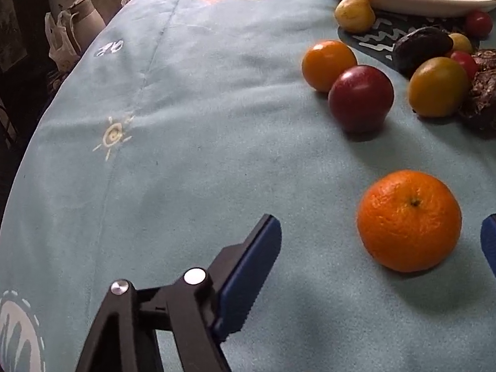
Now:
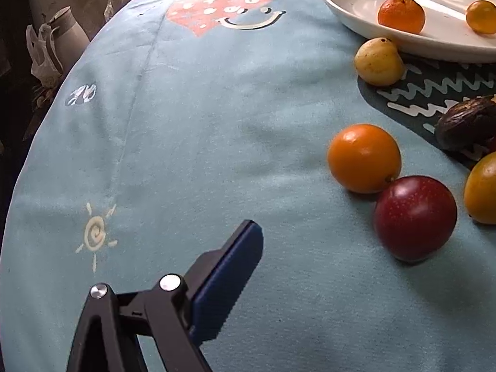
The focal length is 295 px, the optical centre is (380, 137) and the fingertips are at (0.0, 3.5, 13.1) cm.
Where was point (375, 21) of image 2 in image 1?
out of view
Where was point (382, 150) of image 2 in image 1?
[342, 56]
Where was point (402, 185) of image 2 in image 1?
[350, 71]
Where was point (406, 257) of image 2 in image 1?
[350, 126]
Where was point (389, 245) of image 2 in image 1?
[336, 114]
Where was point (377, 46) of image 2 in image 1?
[352, 0]
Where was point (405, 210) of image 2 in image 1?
[349, 86]
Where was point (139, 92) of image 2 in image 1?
[161, 42]
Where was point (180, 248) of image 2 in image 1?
[182, 133]
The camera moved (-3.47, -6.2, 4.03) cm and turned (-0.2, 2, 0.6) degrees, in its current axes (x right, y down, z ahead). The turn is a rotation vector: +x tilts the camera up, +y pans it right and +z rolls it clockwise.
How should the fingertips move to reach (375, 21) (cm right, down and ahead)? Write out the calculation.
Match in image 1: out of view, so can't triangulate
Estimated depth ≈ 29.9 cm
Right of the camera ≈ -0.5 cm
Down from the camera ≈ -12.5 cm
From the fingertips = (right, down, depth) − fingertips = (-0.5, -12.5, 29.9) − (0.0, 3.5, 13.1) = (-0.5, -16.0, 16.8) cm
Would closing now pinch that exact spot? no
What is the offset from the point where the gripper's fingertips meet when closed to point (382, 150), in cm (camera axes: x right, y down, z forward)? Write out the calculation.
Match in image 1: (342, 56)
Lens distortion: small
Without the rotation = (342, 56) rotated by (0.2, -2, -0.6) degrees = (331, 55)
Shift in y = 55 − 150 = -95 px
Pixels from centre = 55 − 137 = -82 px
Depth = (focal length × move down − pixels from centre × move ahead) / shift = (295 × (-6.2) − (-82) × 4.03) / (-95) = (-1829 − (-330.46)) / (-95) = -1498.54 / (-95) = 15.8 cm
Right of the camera = (x − centre x) × depth / focal length = (382 − 380) × 15.8 / 295 = 0.1 cm
Down from the camera = (y − centre y) × depth / focal length = (150 − 137) × 15.8 / 295 = 0.7 cm
From the fingertips = (right, down, depth) − fingertips = (0.1, 0.7, 15.8) − (0.0, 3.5, 13.1) = (0.1, -2.8, 2.7) cm
Would closing now pinch that exact spot? no
